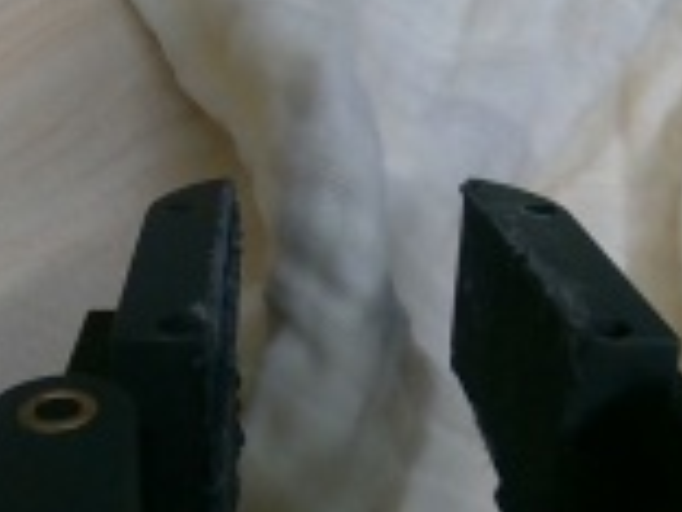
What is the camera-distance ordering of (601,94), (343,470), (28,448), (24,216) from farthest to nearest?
1. (601,94)
2. (24,216)
3. (343,470)
4. (28,448)

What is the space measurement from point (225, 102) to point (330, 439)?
0.184 ft

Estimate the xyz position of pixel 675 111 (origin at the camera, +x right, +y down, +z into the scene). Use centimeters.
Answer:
(6.3, -2.7, 18.3)

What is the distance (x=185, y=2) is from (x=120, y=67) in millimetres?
16

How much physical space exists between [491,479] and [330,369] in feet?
0.096

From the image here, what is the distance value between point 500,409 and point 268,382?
0.074 ft

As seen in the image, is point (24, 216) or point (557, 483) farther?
point (24, 216)

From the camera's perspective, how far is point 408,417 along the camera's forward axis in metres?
0.106

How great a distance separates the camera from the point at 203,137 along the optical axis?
0.152 m

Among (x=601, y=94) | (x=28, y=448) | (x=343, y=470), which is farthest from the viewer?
(x=601, y=94)

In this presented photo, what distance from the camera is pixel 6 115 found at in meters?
0.144

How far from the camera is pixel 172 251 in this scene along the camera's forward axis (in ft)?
0.285

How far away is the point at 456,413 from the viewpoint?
4.47 inches

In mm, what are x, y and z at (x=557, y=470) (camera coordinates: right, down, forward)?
(17, 17, 78)

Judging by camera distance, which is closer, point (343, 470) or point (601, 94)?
point (343, 470)

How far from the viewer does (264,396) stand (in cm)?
9.5

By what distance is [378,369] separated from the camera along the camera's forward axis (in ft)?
0.318

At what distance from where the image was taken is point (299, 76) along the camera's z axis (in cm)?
9.9

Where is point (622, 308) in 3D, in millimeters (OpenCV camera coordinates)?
(23, 4, 79)

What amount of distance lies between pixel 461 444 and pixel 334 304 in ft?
0.091

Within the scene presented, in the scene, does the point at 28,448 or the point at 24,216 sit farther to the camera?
the point at 24,216

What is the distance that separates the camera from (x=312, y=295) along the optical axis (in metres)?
0.095

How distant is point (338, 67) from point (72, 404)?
0.048 meters
